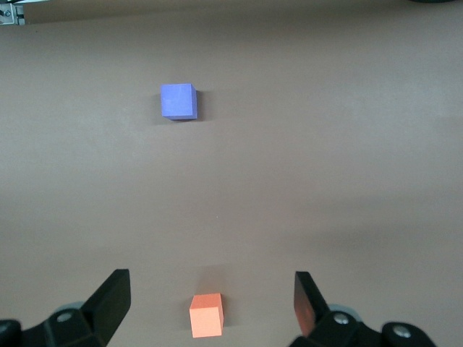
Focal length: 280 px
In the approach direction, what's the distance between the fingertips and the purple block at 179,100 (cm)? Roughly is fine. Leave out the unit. 39
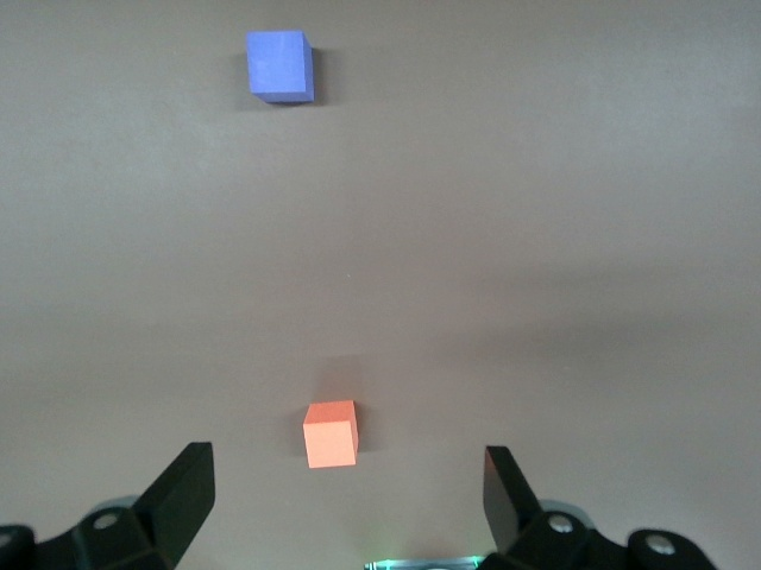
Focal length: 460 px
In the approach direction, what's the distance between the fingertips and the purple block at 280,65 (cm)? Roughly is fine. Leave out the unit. 35
